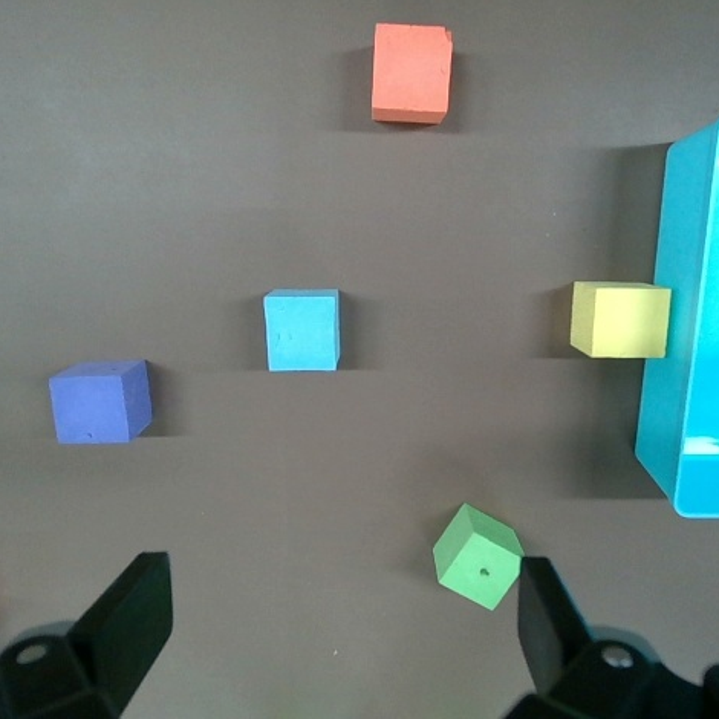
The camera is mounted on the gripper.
I need the offset from my fingertips to the block at (413,54) along my own left/right, up/down and forward/back axes.
[A] left: 32 mm / down: 253 mm / forward: 315 mm
[B] left: 32 mm / up: 253 mm / forward: 315 mm
[C] right: 32 mm / up: 253 mm / forward: 315 mm
[D] right: 32 mm / down: 253 mm / forward: 315 mm
Answer: [C] right: 32 mm / up: 253 mm / forward: 315 mm
Compute the lateral displacement of the cube at (101,398) from the center of the fingertips.
[A] left: 231 mm
[B] right: 231 mm
Answer: [A] left: 231 mm
How far ahead of the fingertips is the cube at (101,398), measured along the gripper's pointing direction?
[A] 202 mm
[B] 340 mm
[C] 120 mm
[D] 71 mm
Answer: [B] 340 mm
